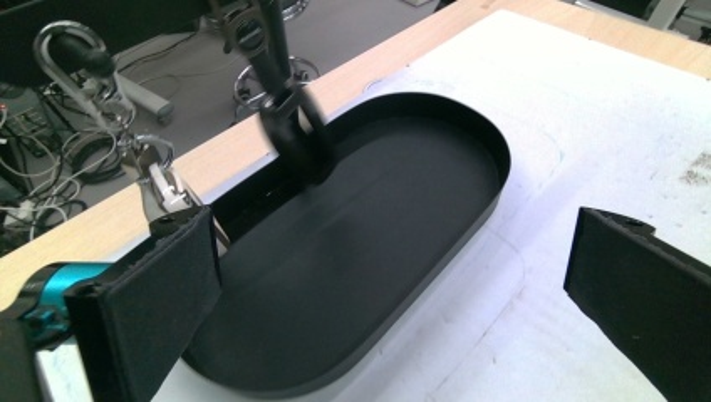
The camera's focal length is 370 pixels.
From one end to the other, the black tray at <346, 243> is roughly 29.7 centimeters.
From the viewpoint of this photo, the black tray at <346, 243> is 28.2 centimeters away.
